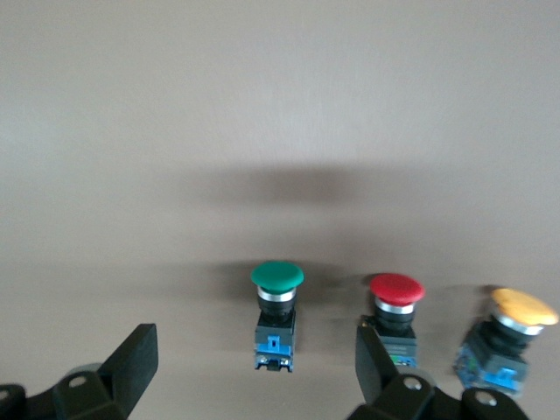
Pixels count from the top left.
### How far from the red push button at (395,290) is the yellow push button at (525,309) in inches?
3.5 inches.

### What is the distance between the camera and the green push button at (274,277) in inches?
9.8 inches.

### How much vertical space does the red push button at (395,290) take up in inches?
1.2 inches.

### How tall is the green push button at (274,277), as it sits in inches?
1.5 inches.

